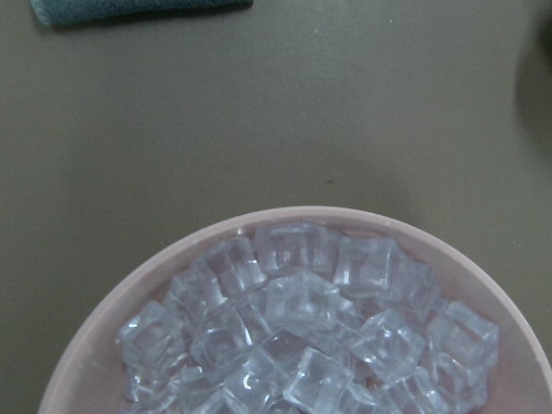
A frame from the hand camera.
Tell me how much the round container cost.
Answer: I can't tell what the container cost from a photo.
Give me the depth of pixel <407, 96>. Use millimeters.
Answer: 263 mm
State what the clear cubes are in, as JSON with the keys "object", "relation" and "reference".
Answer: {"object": "clear cubes", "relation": "in", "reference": "pale pink bowl"}
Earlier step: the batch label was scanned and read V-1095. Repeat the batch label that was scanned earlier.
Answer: V-1095
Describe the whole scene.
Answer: A pale pink bowl filled with clear, ice-like cubes sits on a plain grey-brown surface, cut off by the bottom of the photo. Part of a blue-green item shows at the top left, and something dark is at the right edge.
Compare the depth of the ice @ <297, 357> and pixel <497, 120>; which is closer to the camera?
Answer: the ice @ <297, 357>
